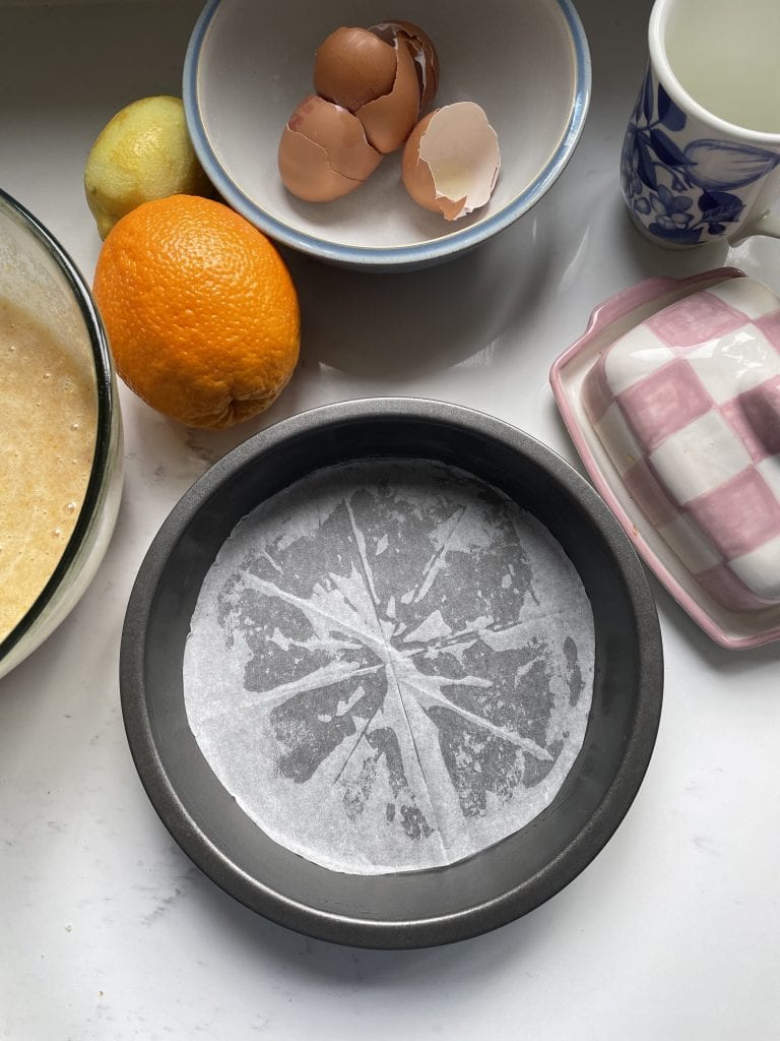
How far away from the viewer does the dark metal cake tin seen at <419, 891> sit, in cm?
58.5
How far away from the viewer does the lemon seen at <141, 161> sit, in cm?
59.8
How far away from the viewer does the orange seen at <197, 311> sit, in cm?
56.5
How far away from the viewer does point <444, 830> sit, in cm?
59.6
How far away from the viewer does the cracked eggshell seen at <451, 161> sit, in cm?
60.6
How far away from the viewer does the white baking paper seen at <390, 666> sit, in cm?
60.7
